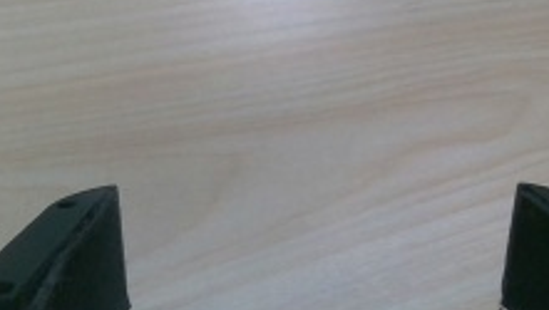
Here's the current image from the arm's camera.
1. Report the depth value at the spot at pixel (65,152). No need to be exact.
It's roughly 0.14 m from the lens.
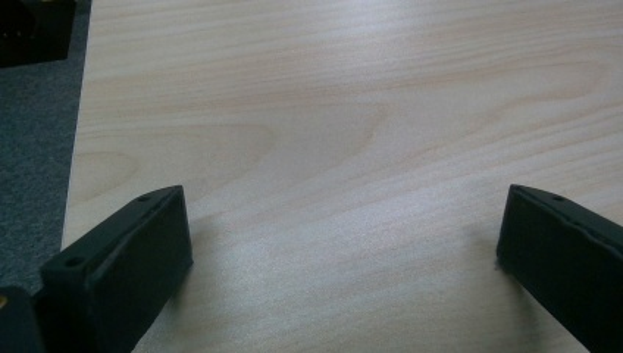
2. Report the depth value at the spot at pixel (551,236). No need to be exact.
It's roughly 0.07 m from the lens.
